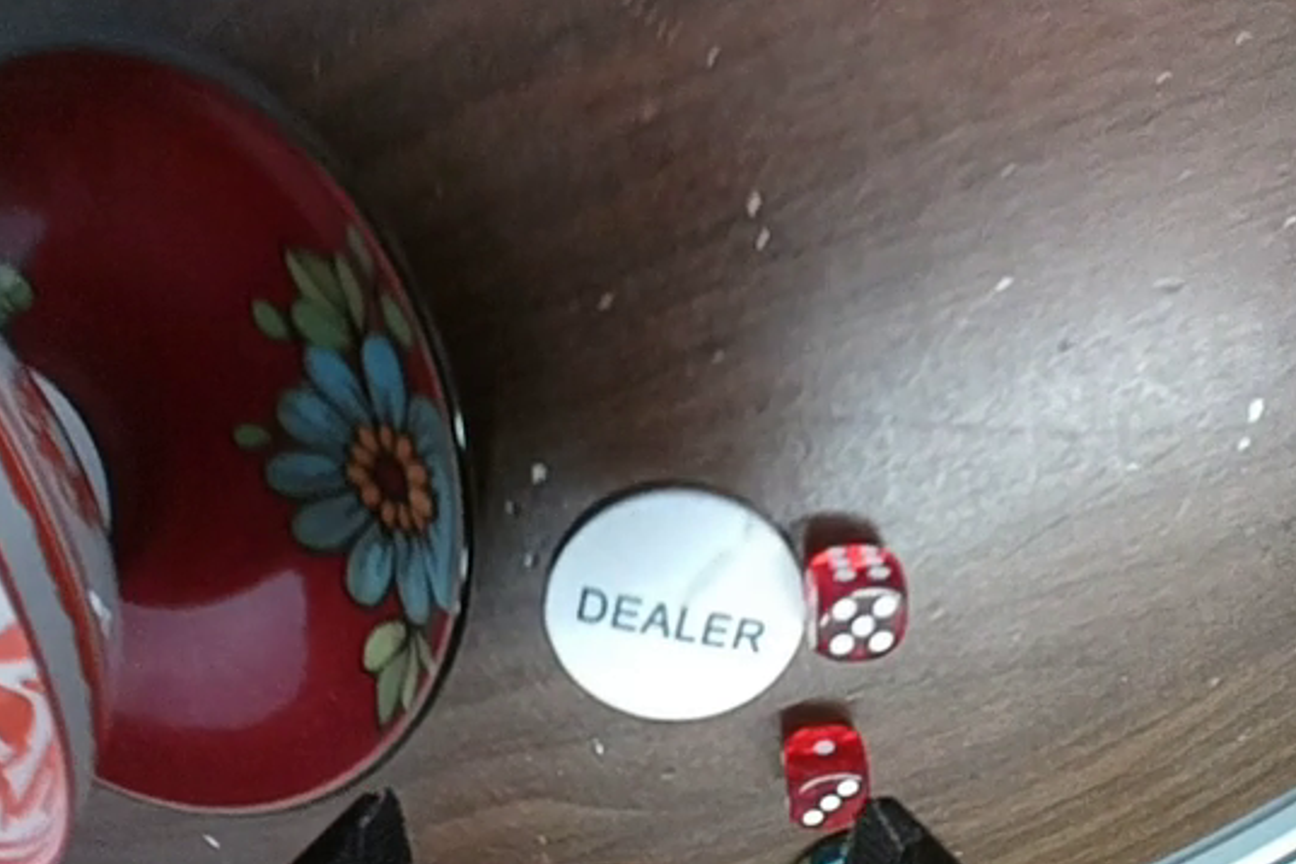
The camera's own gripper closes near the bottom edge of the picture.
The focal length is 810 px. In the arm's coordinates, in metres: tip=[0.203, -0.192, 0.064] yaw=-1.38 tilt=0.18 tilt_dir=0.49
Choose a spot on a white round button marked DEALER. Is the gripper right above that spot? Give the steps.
White round button marked DEALER: pixel (674, 609)
Going straight down, the gripper lands at: (641, 632)
Gap right in the picture: about 0.006 m
Gap up in the picture: about 0.006 m
Picture right, in the arm's axes = (cos(yaw), sin(yaw)) = (cos(-1.38), sin(-1.38)) = (0.190, -0.982)
Picture up, in the arm's axes = (-sin(yaw), cos(yaw)) = (0.982, 0.190)
Move = gap right * picture right + gap up * picture up = 0.006 * (0.190, -0.982) + 0.006 * (0.982, 0.190) = (0.007, -0.005) m
New position = tip + move = (0.203, -0.192) + (0.007, -0.005) = (0.210, -0.197) m
Distance to move = sqrt(0.007^2 + (-0.005)^2) = 0.009 m
Lined up (within 0.02 m)? 0.009 < 0.02, so yes
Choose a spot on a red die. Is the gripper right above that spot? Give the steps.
Red die: pixel (855, 585)
Going straight down, the gripper lands at: (641, 632)
Gap right in the picture: about 0.037 m
Gap up in the picture: about 0.015 m
Picture right, in the arm's axes = (cos(yaw), sin(yaw)) = (cos(-1.38), sin(-1.38)) = (0.190, -0.982)
Picture up, in the arm's axes = (-sin(yaw), cos(yaw)) = (0.982, 0.190)
Move = gap right * picture right + gap up * picture up = 0.037 * (0.190, -0.982) + 0.015 * (0.982, 0.190) = (0.022, -0.033) m
New position = tip + move = (0.203, -0.192) + (0.022, -0.033) = (0.225, -0.225) m
Distance to move = sqrt(0.022^2 + (-0.033)^2) = 0.040 m
Lined up (within 0.02 m)? 0.040 >= 0.02, so no
